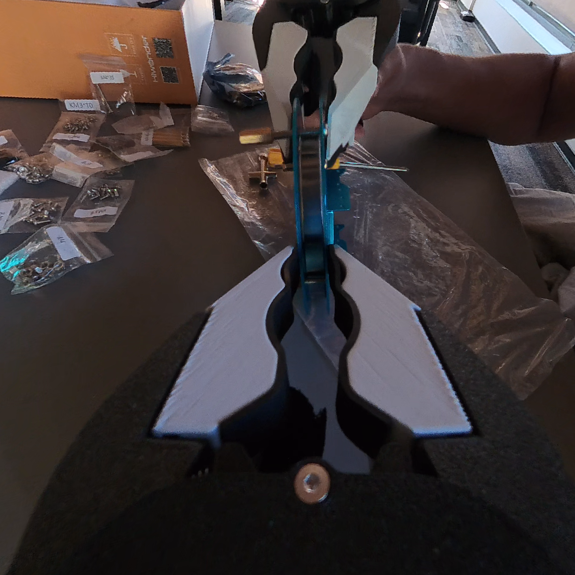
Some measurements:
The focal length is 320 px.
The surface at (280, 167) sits 31.0cm from the camera.
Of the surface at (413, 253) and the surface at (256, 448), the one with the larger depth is the surface at (413, 253).
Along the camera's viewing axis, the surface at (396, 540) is 4.5cm out.
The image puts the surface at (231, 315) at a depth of 9.5cm.
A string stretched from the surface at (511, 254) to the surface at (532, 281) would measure 3.0cm.
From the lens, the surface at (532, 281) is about 24.1cm away.
